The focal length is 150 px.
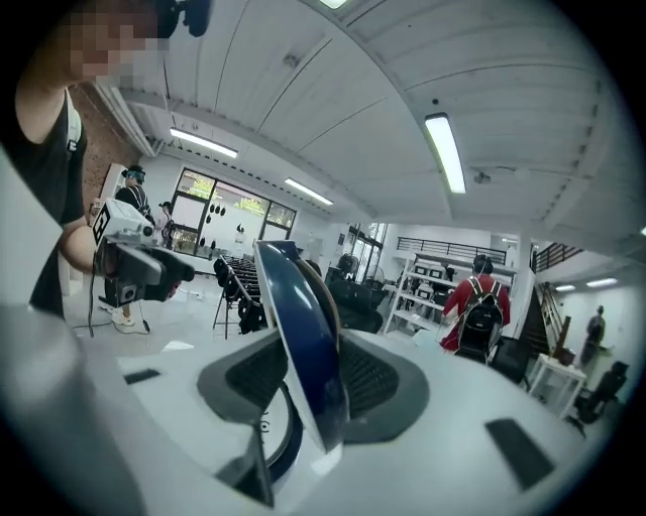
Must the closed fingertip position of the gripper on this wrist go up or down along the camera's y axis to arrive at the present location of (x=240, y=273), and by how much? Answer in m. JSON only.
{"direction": "down", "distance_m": 0.113}

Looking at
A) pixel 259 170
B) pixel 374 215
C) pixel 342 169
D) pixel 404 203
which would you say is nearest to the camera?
pixel 342 169

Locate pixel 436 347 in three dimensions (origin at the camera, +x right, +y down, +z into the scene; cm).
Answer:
(146.8, 108.0, 137.4)

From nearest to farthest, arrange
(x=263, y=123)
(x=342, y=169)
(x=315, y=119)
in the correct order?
(x=315, y=119) → (x=263, y=123) → (x=342, y=169)

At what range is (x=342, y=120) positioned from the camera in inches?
55.65

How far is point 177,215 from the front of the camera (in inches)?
120.89

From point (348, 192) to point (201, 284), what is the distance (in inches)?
154.23

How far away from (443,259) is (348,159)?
7.944 feet

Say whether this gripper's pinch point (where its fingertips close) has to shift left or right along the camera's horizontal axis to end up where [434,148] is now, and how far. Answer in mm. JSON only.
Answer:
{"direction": "right", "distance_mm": 1398}

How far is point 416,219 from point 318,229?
10.216 ft

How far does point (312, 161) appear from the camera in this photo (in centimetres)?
247.6

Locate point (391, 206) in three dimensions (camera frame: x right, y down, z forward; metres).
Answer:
(1.772, -1.176, 3.182)

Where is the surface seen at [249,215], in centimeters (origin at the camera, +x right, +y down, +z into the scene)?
(-187.3, -123.3, 418.8)

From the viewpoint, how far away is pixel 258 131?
1.895 meters

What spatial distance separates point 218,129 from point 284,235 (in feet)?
11.388

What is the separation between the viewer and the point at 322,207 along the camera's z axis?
4778 millimetres

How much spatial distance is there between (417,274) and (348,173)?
2.240 metres

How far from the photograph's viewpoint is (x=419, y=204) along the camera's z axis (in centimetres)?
261.0

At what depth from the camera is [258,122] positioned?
1.684m

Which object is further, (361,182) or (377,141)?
(361,182)

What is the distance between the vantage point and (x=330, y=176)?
2849 millimetres

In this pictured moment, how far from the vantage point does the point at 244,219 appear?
13.582 ft

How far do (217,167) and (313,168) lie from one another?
2561 millimetres

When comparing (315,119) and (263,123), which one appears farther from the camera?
(263,123)

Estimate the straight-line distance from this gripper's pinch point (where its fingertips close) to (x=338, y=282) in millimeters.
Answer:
1052

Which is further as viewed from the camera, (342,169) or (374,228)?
(374,228)

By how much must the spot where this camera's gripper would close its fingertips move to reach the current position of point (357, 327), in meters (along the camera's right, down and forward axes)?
(0.300, 0.414, 0.836)
